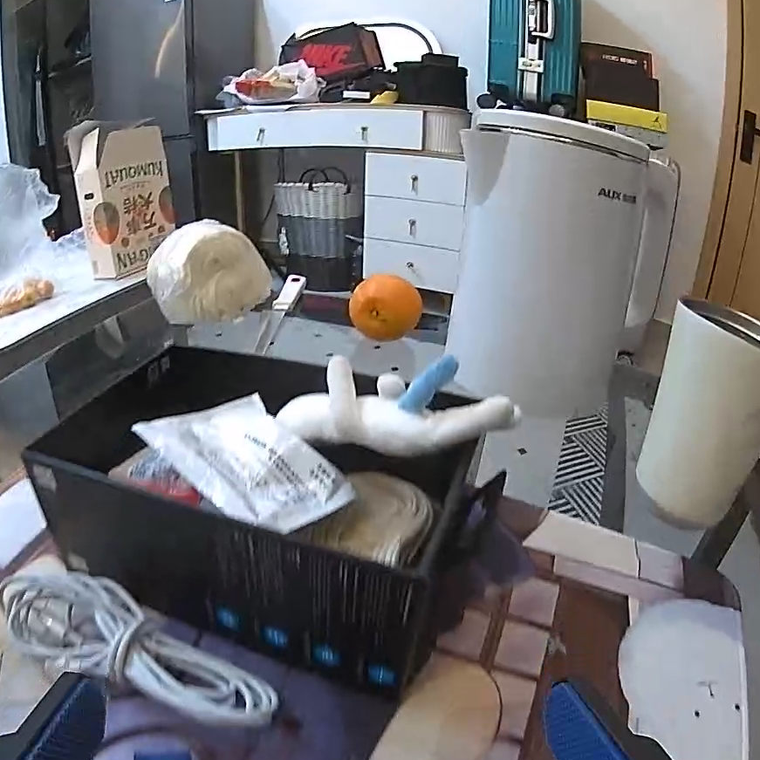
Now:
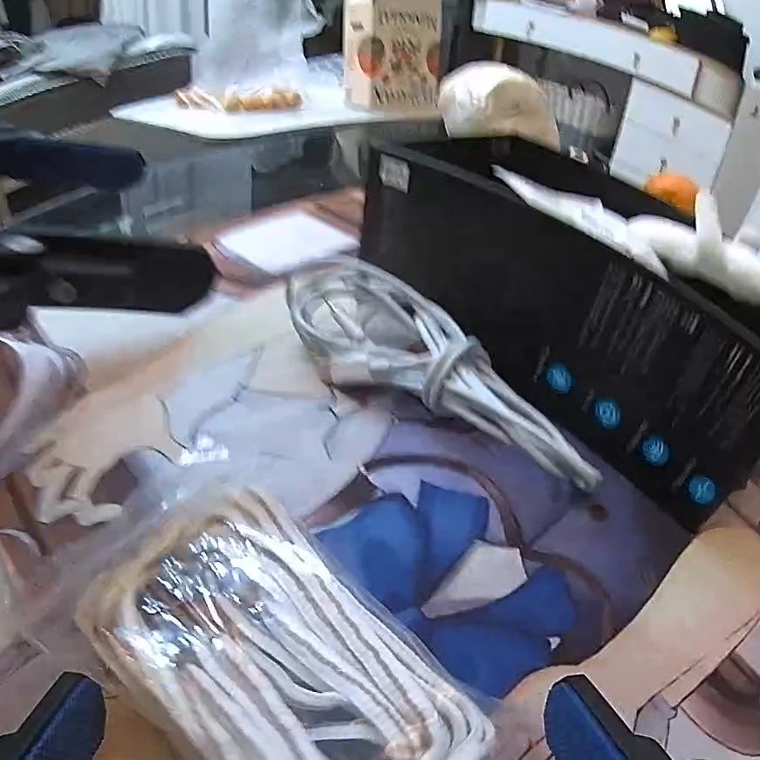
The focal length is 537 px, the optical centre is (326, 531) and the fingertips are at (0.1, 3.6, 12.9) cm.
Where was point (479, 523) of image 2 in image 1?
out of view
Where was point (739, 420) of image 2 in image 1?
[377, 617]
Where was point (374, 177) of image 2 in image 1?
[34, 479]
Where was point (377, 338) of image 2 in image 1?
[77, 629]
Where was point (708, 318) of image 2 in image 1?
[311, 546]
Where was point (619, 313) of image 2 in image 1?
[241, 562]
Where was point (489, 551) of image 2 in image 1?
out of view
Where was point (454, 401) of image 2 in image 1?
[137, 682]
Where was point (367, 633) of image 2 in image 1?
out of view
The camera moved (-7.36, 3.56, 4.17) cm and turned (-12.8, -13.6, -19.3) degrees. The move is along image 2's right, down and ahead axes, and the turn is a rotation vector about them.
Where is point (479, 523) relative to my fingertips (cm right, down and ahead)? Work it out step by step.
Same point in image 1: out of view, so can't triangulate
Depth ≈ 15.8 cm
Right of the camera = (x - centre x) · depth / focal length = (479 - 326) · 15.8 / 537 = 4.5 cm
Down from the camera = (y - centre y) · depth / focal length = (523 - 531) · 15.8 / 537 = -0.2 cm
From the fingertips = (right, down, depth) - fingertips = (4.5, -0.2, 15.8) - (0.1, 3.6, 12.9) = (4.4, -3.8, 2.9) cm
Would closing now pinch that exact spot? no
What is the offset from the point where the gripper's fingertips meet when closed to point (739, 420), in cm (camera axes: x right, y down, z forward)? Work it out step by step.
Same point in image 1: (377, 617)
Lens distortion: too large to triangulate
Depth ≈ 12.5 cm
Right of the camera ≈ 12.6 cm
Down from the camera ≈ -3.4 cm
From the fingertips = (right, down, depth) - fingertips = (12.6, -3.4, 12.5) - (0.1, 3.6, 12.9) = (12.5, -7.0, -0.4) cm
Would closing now pinch that exact spot? no
